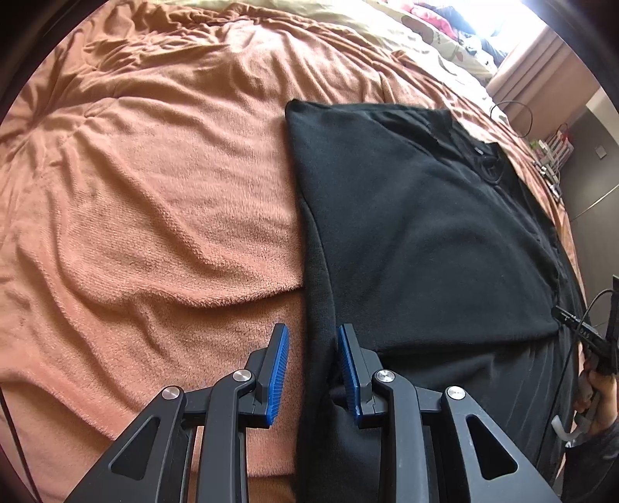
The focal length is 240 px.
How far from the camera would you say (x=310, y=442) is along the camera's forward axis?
97mm

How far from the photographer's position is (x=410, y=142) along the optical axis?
23.2 centimetres

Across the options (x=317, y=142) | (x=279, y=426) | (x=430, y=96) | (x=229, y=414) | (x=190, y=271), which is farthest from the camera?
(x=430, y=96)

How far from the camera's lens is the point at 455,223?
194mm

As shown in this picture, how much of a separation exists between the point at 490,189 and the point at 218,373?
1.345 ft

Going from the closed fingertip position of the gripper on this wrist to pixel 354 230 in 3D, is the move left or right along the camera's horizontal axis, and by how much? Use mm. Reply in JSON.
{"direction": "right", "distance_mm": 29}

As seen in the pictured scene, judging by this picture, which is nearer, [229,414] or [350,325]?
[229,414]

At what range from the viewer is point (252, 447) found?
0.306 feet

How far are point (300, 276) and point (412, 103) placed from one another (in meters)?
0.316

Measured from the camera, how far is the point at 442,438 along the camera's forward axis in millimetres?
52

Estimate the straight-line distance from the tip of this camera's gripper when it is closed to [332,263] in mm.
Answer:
42

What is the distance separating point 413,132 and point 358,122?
0.086 metres

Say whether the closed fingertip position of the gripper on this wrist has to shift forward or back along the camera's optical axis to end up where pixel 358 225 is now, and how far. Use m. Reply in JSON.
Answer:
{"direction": "forward", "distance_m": 0.029}

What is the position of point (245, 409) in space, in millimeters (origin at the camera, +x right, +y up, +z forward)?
(-19, -42, 60)

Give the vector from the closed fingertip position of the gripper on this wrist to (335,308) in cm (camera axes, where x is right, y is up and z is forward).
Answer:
(1.4, 1.2, 0.2)

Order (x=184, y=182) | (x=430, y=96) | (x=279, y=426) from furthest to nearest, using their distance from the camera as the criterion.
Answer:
(x=430, y=96)
(x=184, y=182)
(x=279, y=426)

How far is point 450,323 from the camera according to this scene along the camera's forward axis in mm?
143

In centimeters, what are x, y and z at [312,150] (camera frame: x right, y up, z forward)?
(0.1, 9.6, 17.8)

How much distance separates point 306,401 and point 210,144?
0.200 meters

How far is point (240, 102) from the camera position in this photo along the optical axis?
0.200 meters

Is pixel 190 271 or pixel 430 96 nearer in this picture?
pixel 190 271

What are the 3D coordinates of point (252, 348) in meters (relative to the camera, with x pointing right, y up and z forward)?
(-0.031, -0.043, 0.119)

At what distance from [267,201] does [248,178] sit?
27 mm

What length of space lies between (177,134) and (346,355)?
0.719ft

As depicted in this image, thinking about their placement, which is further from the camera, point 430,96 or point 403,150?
point 430,96

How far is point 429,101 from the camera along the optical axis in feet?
0.909

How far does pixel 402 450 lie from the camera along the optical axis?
0.142 ft
